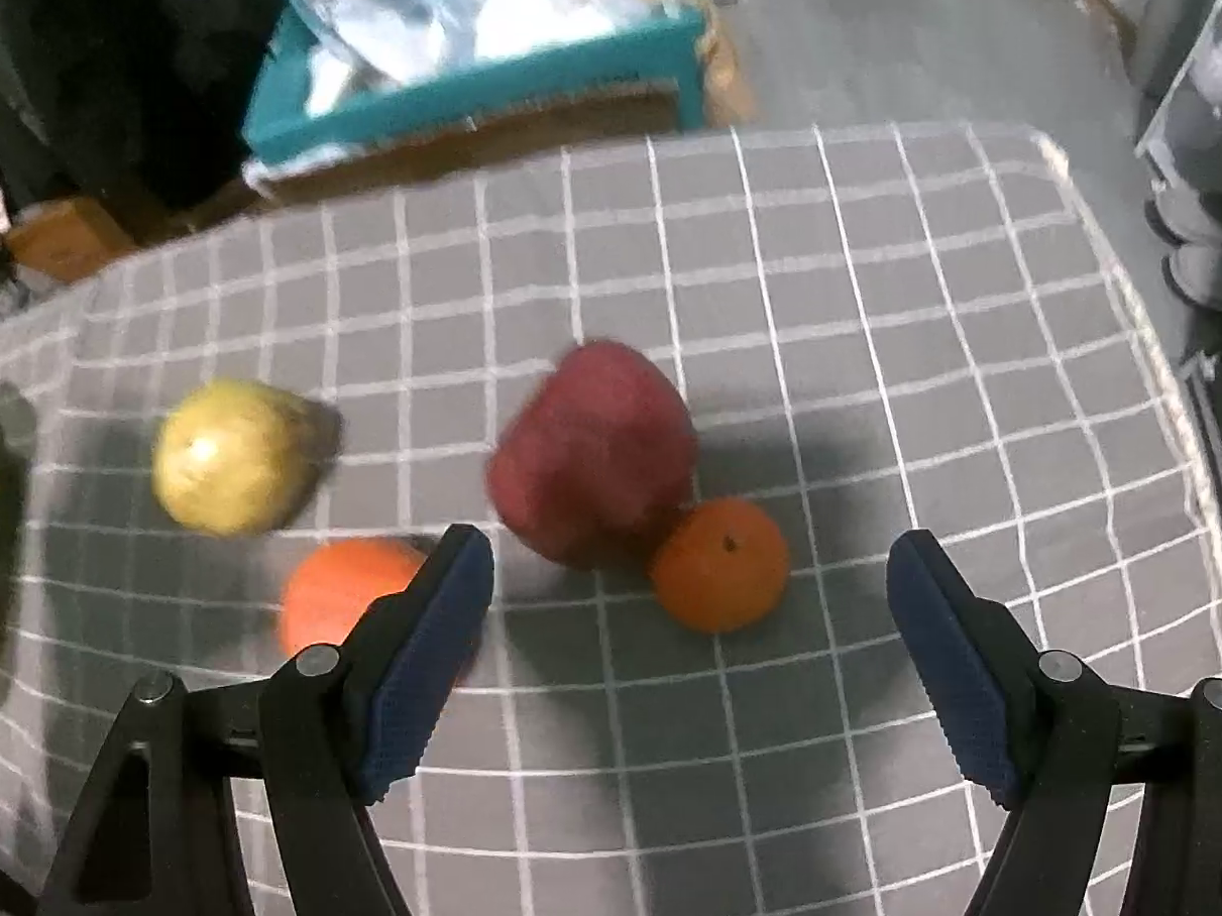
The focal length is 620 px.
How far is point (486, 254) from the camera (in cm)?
26.2
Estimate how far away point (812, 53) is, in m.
0.92
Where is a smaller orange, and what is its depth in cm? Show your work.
Pixel: (716, 573)
Edge pixels: (682, 622), (766, 515)
Size in pixels = √((766 − 682)² + (622 − 515)²) = 136 px
Real size ≈ 4.4 cm
Distance from the camera = focal length × real size / size in pixels = 620 × 4.4 / 136 = 20.1 cm
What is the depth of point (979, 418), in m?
0.23
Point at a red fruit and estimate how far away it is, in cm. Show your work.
Pixel: (588, 473)
Edge pixels: (532, 548), (667, 380)
Size in pixels = √((667 − 532)² + (548 − 380)²) = 216 px
Real size ≈ 6.7 cm
Distance from the camera = focal length × real size / size in pixels = 620 × 6.7 / 216 = 19.2 cm
